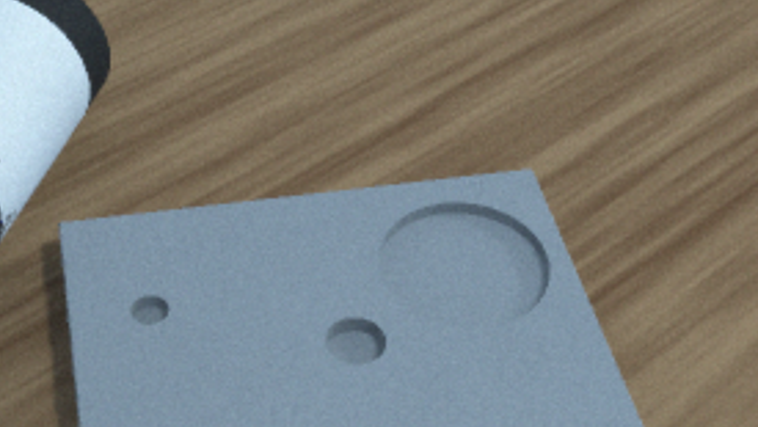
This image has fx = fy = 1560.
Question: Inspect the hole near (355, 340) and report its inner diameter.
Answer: 15 mm

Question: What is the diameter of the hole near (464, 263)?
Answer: 46 mm

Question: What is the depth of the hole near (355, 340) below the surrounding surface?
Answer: 5 mm

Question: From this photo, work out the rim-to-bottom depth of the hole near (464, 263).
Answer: 4 mm

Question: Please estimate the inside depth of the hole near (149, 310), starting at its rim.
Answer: 4 mm

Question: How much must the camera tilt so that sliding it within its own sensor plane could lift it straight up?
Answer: 45 deg

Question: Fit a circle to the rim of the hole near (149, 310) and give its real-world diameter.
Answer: 10 mm

